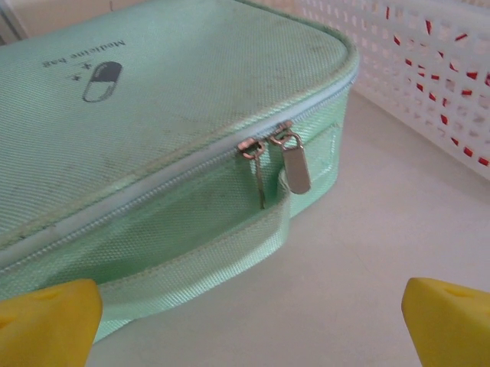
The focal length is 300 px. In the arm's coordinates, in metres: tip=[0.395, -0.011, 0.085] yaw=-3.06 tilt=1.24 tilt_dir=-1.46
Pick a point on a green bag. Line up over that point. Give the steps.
Green bag: at (153, 114)
Where the gripper would land: (265, 359)
Gap right in the picture: about -0.041 m
Gap up in the picture: about 0.078 m
Picture right, in the arm's axes = (cos(yaw), sin(yaw)) = (cos(-3.06), sin(-3.06)) = (-0.997, -0.082)
Picture up, in the arm's axes = (-sin(yaw), cos(yaw)) = (0.082, -0.997)
Move = gap right * picture right + gap up * picture up = -0.041 * (-0.997, -0.082) + 0.078 * (0.082, -0.997) = (0.047, -0.074) m
Goal = tip + move = (0.395, -0.011) + (0.047, -0.074) = (0.442, -0.085) m
Distance to move = sqrt(0.047^2 + (-0.074)^2) = 0.088 m
Lined up to begin with (within 0.02 m)? 0.088 >= 0.02, so no
